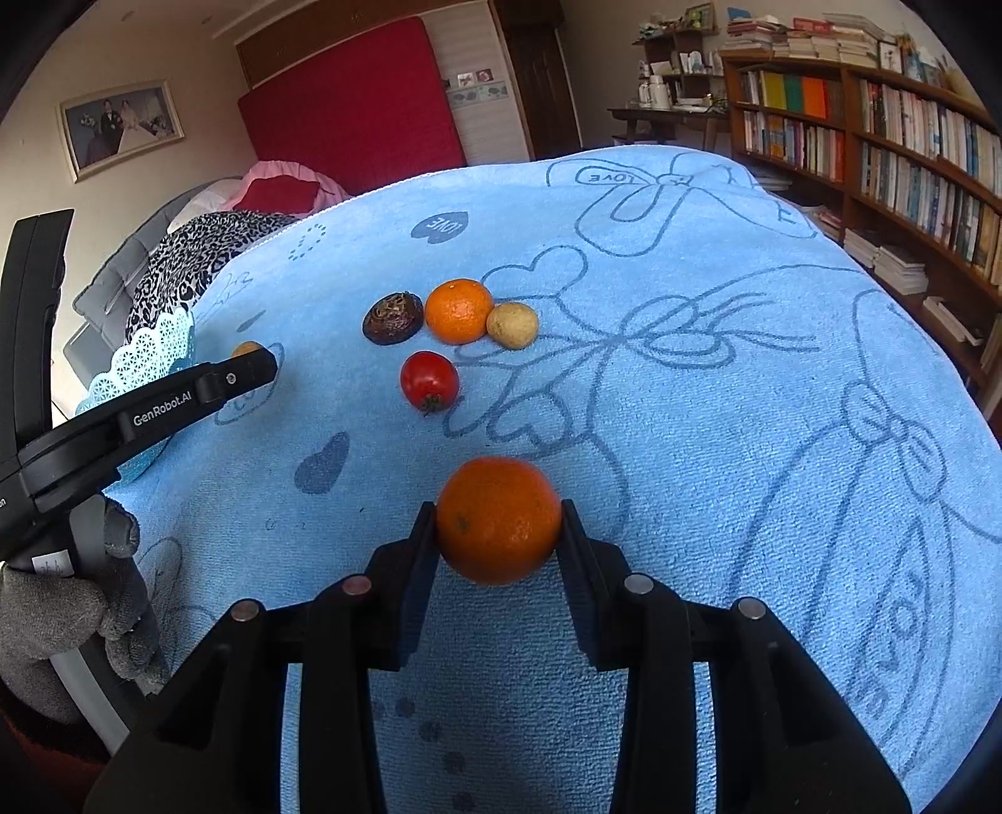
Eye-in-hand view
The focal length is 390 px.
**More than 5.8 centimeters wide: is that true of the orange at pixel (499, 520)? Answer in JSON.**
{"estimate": false}

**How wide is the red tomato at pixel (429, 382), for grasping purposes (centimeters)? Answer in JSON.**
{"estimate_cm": 2.8}

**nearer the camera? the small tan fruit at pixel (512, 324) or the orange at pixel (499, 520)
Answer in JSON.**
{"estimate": "orange"}

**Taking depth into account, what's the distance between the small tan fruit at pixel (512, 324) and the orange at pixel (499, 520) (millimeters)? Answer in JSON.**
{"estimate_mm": 117}

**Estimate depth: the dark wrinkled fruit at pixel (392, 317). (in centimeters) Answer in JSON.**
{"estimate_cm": 22.5}

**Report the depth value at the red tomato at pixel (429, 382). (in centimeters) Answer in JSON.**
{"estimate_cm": 17.1}

